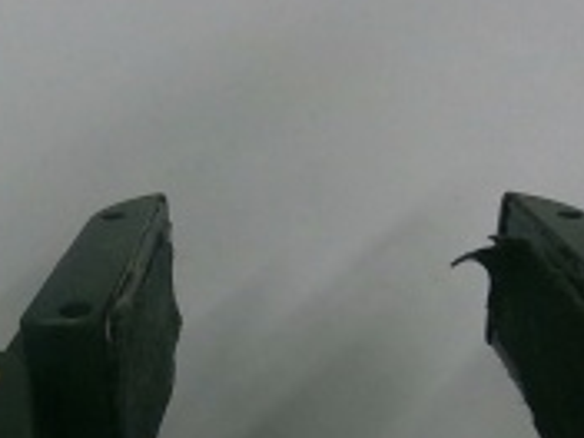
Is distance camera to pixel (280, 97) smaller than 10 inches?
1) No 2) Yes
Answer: 2)
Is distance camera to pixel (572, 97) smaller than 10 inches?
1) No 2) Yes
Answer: 2)
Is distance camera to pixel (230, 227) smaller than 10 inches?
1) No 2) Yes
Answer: 2)
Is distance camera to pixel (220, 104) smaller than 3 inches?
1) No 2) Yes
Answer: 1)
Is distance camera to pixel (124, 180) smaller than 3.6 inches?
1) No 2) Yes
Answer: 1)
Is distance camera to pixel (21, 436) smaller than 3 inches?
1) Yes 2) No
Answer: 1)
